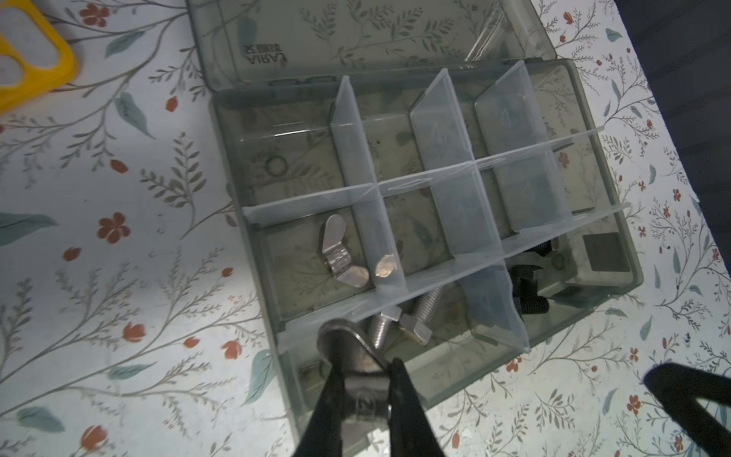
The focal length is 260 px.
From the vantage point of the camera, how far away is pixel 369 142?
0.21 metres

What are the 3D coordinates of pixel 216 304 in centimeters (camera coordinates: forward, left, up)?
(16.8, 9.8, -4.7)

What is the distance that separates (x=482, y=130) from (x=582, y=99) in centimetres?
8.6

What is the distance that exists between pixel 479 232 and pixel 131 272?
0.23 m

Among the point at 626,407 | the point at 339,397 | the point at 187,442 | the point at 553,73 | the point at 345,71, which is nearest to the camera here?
the point at 339,397

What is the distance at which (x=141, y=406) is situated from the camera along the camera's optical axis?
15.0 centimetres

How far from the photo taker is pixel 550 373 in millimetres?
241

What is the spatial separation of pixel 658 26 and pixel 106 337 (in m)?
0.68

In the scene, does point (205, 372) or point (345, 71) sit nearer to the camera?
point (205, 372)

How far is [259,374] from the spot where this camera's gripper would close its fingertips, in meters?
0.11

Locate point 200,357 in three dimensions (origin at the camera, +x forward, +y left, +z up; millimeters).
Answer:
(162, 104, -76)

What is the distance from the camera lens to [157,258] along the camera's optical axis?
16.1 cm

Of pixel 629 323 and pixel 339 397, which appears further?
pixel 629 323

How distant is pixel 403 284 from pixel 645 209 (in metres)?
0.36

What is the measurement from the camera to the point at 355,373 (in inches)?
3.49

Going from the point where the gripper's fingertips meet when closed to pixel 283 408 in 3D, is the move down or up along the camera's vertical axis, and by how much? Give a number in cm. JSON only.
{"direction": "down", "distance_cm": 6.2}

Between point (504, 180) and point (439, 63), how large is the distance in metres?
0.12

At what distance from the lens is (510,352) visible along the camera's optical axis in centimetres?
17.6

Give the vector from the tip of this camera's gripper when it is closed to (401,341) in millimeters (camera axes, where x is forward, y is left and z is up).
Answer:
(107, -28, -31)

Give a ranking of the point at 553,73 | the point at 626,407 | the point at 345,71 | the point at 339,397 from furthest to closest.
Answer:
the point at 626,407 > the point at 553,73 > the point at 345,71 > the point at 339,397

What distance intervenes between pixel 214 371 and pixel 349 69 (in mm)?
232

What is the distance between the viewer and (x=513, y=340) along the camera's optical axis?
0.576ft

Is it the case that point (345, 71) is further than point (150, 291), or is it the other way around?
point (345, 71)

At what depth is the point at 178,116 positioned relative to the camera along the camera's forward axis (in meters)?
0.17

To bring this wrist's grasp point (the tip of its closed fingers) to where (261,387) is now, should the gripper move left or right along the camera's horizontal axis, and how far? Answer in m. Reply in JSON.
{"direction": "left", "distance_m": 0.068}

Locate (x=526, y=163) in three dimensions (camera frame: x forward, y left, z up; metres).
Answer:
(0.214, -0.134, 0.050)

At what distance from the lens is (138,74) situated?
17.1cm
